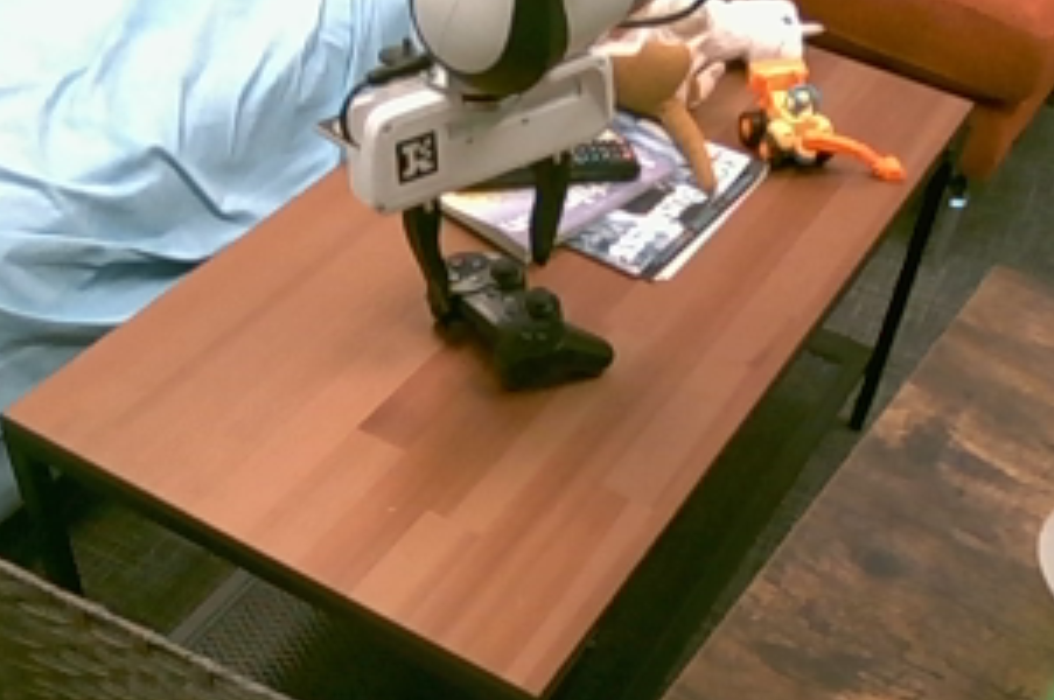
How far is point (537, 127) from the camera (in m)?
0.952
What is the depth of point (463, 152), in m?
0.929
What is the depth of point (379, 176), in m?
0.901
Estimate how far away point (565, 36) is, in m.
0.740
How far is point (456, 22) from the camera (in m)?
0.733
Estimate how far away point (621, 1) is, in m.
0.775
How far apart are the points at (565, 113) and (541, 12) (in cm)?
24.3
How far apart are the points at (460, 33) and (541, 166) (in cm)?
25.7
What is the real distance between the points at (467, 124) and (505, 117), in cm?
3.1
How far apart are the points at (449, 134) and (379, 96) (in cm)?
5.7
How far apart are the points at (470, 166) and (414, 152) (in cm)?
4.8
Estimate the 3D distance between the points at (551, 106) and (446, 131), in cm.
8.3
